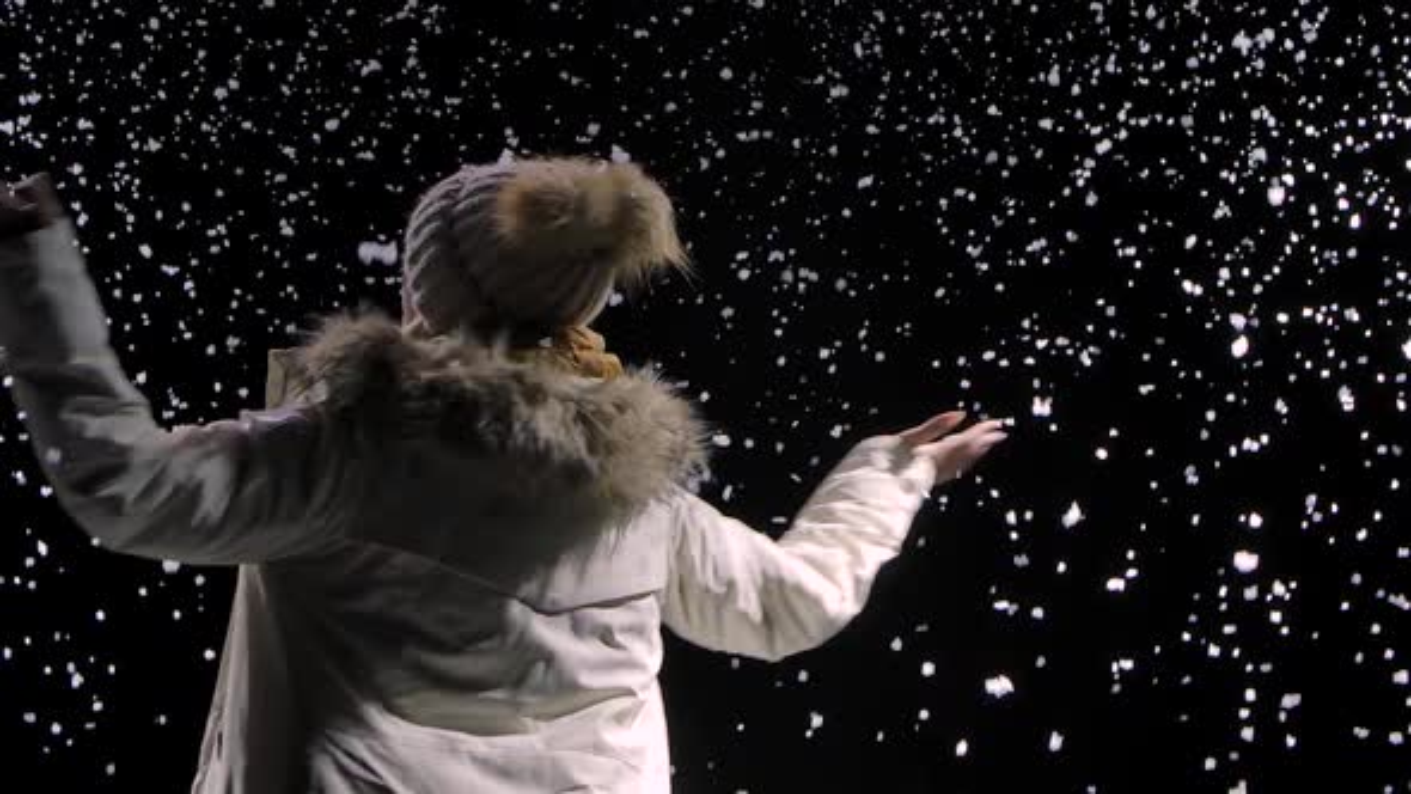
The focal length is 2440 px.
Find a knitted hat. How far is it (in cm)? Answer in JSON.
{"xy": [532, 247], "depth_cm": 255.6}
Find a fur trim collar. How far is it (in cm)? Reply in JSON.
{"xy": [508, 412], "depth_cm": 245.6}
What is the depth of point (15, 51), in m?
3.640
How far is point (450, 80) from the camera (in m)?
3.801
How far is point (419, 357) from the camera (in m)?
2.463
